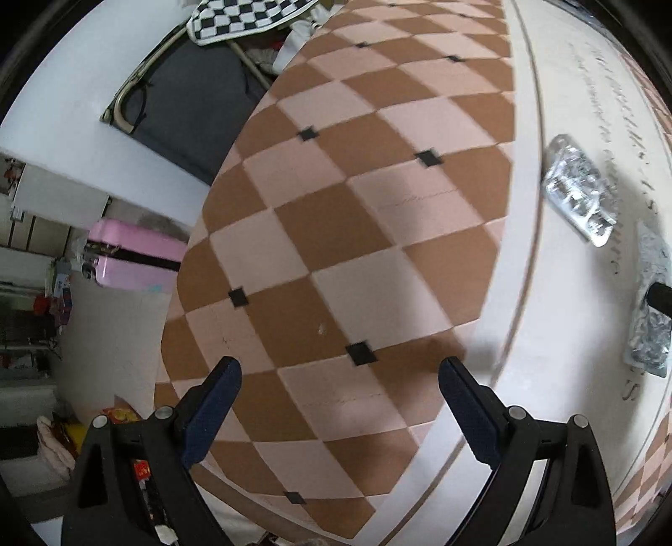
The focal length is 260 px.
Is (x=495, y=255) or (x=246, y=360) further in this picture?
(x=246, y=360)

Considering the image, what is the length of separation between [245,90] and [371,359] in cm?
88.3

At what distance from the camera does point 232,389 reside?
0.325ft

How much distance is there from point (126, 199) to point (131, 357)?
1022mm

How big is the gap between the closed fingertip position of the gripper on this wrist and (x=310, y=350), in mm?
16

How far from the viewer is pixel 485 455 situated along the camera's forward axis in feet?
0.20

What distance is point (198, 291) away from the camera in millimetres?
155

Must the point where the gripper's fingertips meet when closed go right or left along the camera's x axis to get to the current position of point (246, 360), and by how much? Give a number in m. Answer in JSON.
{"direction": "left", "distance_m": 0.055}

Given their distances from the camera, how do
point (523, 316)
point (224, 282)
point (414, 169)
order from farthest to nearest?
point (224, 282)
point (414, 169)
point (523, 316)

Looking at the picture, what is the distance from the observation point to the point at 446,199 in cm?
12.4

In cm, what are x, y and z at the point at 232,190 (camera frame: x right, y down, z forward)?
(-7.3, -6.6, 15.6)

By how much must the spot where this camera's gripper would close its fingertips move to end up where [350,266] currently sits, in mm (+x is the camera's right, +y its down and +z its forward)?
(6, -45, 2)

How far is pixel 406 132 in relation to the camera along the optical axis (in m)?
0.13

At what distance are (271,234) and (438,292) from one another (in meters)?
0.10

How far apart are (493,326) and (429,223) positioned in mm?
62

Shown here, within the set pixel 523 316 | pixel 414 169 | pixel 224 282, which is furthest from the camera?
pixel 224 282

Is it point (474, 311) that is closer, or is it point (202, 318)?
point (474, 311)

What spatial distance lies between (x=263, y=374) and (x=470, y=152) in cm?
17.7

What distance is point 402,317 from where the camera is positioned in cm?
12.4

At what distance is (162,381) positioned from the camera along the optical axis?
0.16m

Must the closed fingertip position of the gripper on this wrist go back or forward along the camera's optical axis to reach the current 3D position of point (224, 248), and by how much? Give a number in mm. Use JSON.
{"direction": "forward", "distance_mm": 22}

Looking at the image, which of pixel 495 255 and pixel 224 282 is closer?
pixel 495 255

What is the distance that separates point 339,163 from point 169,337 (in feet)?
0.55

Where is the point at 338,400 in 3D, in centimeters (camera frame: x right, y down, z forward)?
(-0.1, 6.0, 12.7)

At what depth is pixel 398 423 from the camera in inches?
4.66

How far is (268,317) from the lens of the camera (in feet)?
0.46

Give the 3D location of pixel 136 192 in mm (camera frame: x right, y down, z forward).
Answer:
(-668, -310, 612)
